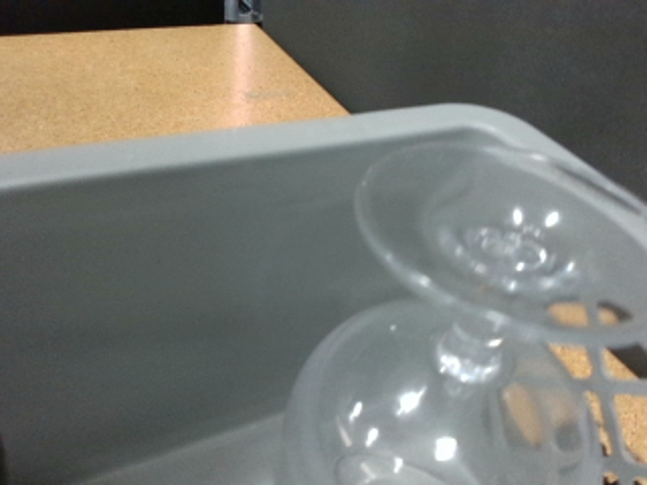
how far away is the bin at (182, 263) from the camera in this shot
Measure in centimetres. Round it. 18
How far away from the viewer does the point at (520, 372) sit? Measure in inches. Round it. 6
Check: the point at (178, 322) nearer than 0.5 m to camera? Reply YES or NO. YES
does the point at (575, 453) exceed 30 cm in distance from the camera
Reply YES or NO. NO
